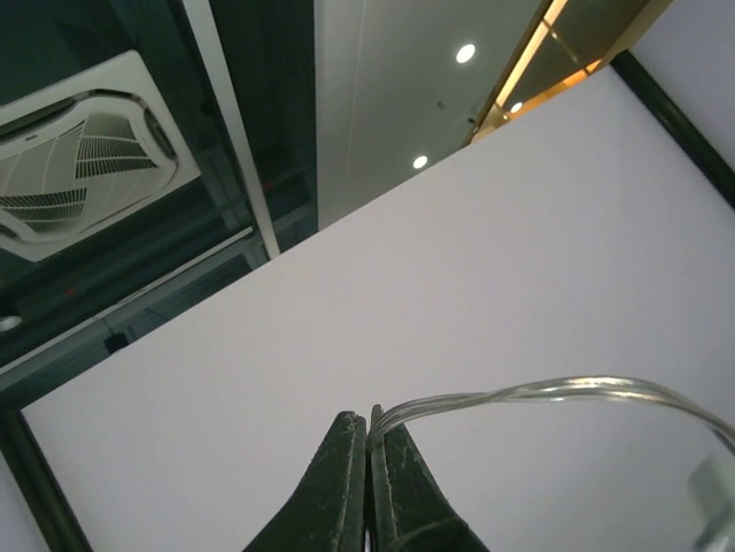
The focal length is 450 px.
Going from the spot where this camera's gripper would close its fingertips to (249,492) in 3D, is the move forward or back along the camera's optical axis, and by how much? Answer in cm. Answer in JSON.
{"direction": "forward", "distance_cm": 53.4}

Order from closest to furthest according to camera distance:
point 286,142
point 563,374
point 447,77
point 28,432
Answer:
point 28,432, point 563,374, point 447,77, point 286,142

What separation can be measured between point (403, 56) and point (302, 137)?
2.762 feet

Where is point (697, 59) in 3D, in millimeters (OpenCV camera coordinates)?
(579, -387, 788)

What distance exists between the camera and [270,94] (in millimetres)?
2892

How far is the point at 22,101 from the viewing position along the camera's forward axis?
4.906 feet

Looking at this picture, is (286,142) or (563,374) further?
(286,142)

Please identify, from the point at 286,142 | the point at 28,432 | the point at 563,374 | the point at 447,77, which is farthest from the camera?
the point at 286,142

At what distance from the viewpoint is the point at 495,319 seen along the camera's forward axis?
73.2cm

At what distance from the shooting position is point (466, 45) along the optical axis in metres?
2.85

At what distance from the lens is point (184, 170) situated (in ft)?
7.62

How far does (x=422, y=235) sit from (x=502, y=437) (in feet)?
1.12

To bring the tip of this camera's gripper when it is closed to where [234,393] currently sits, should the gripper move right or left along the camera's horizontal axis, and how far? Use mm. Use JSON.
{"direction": "left", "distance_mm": 197}

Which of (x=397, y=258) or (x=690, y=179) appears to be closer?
(x=397, y=258)

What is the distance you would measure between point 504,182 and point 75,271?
338.3 cm

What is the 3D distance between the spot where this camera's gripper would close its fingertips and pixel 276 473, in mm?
610

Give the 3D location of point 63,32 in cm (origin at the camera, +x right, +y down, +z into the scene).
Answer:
(-108.3, -87.2, 158.6)

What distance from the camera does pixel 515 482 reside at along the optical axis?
671 millimetres

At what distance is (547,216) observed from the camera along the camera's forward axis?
789 mm

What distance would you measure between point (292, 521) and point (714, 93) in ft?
3.38

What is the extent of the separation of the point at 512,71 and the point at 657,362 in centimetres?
337.6

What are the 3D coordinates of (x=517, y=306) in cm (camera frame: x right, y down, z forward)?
(24.4, 4.5, 74.2)

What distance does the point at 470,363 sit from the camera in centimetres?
70.9

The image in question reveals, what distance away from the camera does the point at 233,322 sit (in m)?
0.69

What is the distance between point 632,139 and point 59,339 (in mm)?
3565

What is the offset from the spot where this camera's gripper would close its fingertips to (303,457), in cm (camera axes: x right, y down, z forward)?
(-9.5, 22.3, 55.3)

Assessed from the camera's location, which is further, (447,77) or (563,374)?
(447,77)
